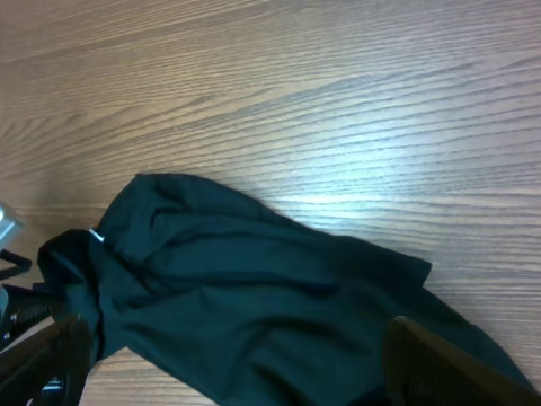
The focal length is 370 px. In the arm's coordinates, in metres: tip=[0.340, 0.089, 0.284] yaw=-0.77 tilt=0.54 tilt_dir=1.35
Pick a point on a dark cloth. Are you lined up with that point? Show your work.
Dark cloth: at (251, 300)
Spot straight below the gripper: (321, 244)
Error right in the picture ≈ -0.070 m
Error up in the picture ≈ -0.060 m
Picture right, in the arm's axes = (cos(yaw), sin(yaw)) = (cos(-0.77), sin(-0.77)) = (0.718, -0.696)
Picture up, in the arm's axes = (-sin(yaw), cos(yaw)) = (0.696, 0.718)
Move = error right · picture right + error up · picture up = -0.070 · (0.718, -0.696) + (-0.060) · (0.696, 0.718) = (-0.092, 0.006) m
Goal = tip + move = (0.340, 0.089) + (-0.092, 0.006) = (0.248, 0.095) m
Length of the move = √((-0.092)² + 0.006²) = 0.092 m
Lined up (within 0.02 m)? 0.092 ≥ 0.02, so no
